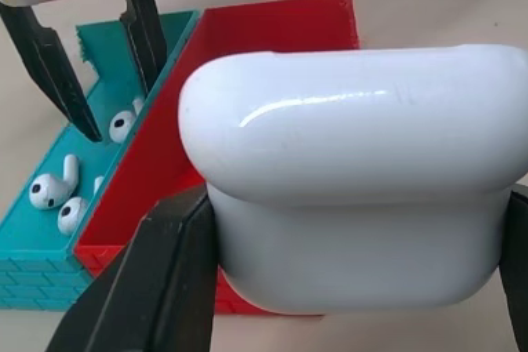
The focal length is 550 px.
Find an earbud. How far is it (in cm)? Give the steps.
Pixel: (50, 191)
Edges: (32, 202), (78, 169)
Size in pixels = sqrt((78 - 32)^2 + (202 - 169)^2) = 57 px
Actual size: about 2.3 cm
Depth = focal length * actual size / size in pixels = 550 * 2.3 / 57 = 22.2 cm
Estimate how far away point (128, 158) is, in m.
0.187
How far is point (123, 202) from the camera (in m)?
0.183
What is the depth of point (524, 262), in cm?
8.5
